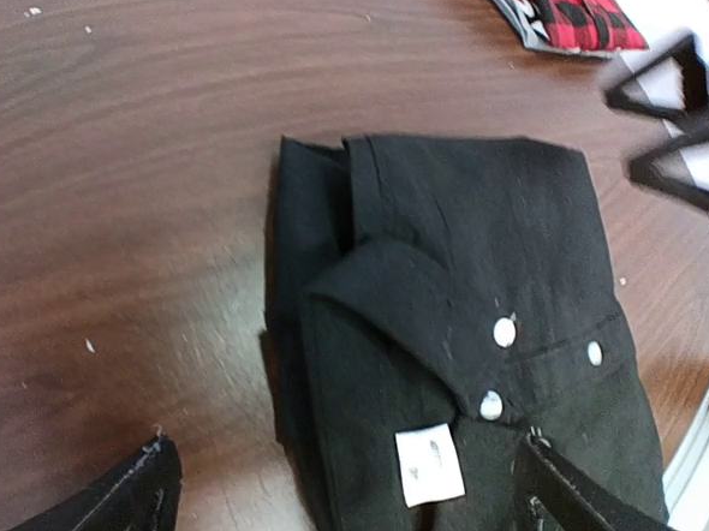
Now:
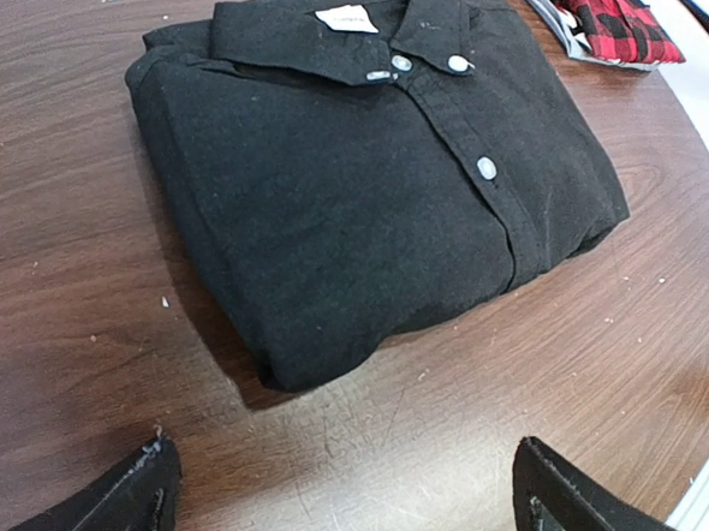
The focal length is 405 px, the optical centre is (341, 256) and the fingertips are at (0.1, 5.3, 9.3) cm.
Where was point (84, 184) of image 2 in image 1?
[5, 222]
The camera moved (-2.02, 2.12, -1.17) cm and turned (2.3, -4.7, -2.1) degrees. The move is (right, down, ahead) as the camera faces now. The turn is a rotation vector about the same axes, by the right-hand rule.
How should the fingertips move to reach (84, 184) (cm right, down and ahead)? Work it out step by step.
Same point in image 1: (5, 222)
Lens distortion: noticeable, but triangulation still works here
Corrected for the turn = (5, 222) rotated by (-2.3, 4.7, 2.1) degrees = (60, 229)
Disparity in y = 229 - 184 = 45 px
Pixels from centre = 229 - 256 = -27 px
Depth = (focal length * move down - pixels from centre * move ahead) / disparity = (405 * 2.12 - (-27) * (-1.17)) / 45 = (858.6 - 31.59) / 45 = 827.01 / 45 = 18.4 cm
Right of the camera ≈ -13.7 cm
Down from the camera ≈ -3.8 cm
From the fingertips = (right, down, depth) - fingertips = (-13.7, -3.8, 18.4) - (0.1, 5.3, 9.3) = (-13.8, -9.1, 9.1) cm
Is that point where the fingertips would close? no
